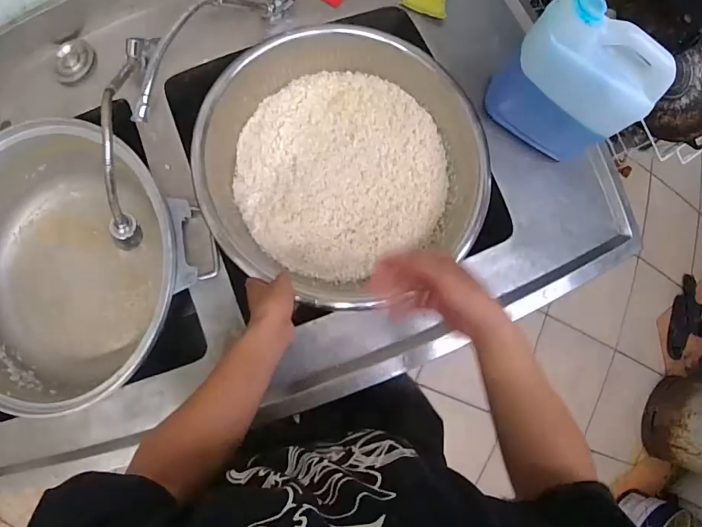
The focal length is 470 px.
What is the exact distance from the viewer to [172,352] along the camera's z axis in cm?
65.4

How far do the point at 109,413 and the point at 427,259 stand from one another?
1.634 ft

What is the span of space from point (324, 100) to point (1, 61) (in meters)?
0.619

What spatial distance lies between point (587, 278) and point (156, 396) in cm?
75.2

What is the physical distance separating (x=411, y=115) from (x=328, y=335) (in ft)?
1.366

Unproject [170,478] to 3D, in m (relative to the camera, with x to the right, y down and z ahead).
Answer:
(-0.172, 0.220, 0.413)

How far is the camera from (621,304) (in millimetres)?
1698

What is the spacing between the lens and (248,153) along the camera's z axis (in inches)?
30.90

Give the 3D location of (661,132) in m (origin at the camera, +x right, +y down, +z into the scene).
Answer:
(0.700, -0.269, 0.830)

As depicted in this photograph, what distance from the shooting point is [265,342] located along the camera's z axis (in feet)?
1.852

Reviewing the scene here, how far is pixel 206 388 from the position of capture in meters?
0.490

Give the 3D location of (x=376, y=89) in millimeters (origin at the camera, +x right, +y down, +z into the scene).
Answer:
(56, -312, 813)

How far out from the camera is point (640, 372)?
1.714 meters

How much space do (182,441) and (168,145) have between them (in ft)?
1.501

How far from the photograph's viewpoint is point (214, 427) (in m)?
0.460

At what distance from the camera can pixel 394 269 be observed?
52.9cm

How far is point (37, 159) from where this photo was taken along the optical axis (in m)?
0.717
